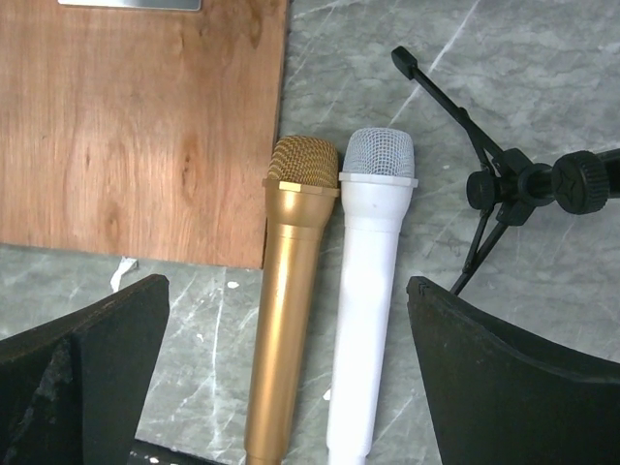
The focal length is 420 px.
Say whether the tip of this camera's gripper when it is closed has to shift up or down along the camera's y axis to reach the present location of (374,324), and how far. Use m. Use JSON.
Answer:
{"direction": "down", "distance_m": 0.040}

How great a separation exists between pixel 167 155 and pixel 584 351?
0.321m

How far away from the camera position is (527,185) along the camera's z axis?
221 millimetres

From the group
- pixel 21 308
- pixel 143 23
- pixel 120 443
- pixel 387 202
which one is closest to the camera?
pixel 120 443

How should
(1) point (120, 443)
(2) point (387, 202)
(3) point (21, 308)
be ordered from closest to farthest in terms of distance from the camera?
(1) point (120, 443), (2) point (387, 202), (3) point (21, 308)

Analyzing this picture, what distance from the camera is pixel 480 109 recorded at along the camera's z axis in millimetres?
290

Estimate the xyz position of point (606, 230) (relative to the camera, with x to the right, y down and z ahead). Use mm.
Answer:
(204, -2, 290)

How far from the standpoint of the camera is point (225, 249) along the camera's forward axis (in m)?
0.291

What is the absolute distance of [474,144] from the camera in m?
0.269

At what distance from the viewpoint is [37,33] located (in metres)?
0.288

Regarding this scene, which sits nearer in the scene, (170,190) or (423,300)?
(423,300)

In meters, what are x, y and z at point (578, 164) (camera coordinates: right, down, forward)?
(0.090, -0.023, 0.142)

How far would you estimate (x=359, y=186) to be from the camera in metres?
0.252

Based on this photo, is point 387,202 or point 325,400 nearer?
point 387,202

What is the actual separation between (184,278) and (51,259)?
10.3 centimetres

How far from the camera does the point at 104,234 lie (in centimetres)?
29.4

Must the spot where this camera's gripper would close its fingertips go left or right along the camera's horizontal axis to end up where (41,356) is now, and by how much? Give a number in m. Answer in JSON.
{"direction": "left", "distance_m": 0.042}

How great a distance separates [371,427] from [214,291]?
0.144m

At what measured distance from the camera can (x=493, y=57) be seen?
287 mm

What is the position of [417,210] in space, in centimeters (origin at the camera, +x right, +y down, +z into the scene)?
(7.5, -1.5, 29.5)

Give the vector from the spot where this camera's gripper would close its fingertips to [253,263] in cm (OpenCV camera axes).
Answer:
(-3.1, 0.4, 14.1)

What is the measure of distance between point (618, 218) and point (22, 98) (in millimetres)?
425

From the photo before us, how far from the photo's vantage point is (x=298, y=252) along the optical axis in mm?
264

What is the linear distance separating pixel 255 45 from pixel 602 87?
0.237 m

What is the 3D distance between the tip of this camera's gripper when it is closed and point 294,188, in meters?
0.111

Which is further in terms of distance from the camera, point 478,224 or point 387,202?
point 478,224

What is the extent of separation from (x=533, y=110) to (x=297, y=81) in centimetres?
16.3
